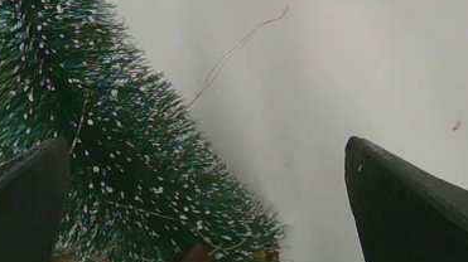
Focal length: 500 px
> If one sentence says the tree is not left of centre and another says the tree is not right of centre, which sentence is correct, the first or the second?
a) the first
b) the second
b) the second
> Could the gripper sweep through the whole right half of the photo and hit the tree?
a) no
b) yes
a) no
